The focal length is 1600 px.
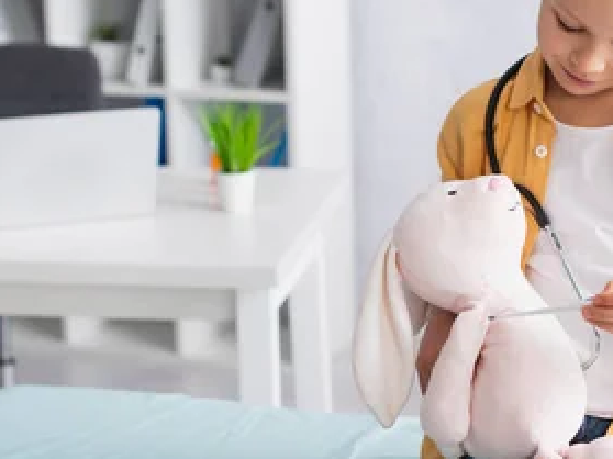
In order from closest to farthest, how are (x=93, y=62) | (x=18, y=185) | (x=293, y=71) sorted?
(x=18, y=185)
(x=93, y=62)
(x=293, y=71)

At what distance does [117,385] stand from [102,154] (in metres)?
1.44

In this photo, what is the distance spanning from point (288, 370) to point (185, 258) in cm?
157

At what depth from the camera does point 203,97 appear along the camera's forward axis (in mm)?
3841

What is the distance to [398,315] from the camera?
1.65 m

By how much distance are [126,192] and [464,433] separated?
96 centimetres

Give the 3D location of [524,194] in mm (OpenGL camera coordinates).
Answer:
(230, 37, -1677)

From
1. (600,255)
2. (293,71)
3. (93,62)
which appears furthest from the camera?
(293,71)

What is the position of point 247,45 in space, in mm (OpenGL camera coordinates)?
(-141, 440, -3829)

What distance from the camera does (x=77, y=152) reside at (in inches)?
92.7

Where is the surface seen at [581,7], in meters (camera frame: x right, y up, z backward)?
(0.26, 0.21, -1.52)

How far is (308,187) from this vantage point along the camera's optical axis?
2650 millimetres

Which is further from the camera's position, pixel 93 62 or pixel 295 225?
pixel 93 62

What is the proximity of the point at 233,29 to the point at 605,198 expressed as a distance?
2.46 meters

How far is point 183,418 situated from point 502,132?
2.11 feet

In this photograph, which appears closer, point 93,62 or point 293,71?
point 93,62

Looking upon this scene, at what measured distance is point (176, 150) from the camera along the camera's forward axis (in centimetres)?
392

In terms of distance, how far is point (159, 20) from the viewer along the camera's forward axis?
3.91 meters

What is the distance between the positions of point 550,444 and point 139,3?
2.74 meters

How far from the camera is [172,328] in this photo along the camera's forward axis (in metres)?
4.04

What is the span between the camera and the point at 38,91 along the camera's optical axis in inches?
121

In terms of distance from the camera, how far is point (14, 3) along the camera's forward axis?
4.13 meters

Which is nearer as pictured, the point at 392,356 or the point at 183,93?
the point at 392,356
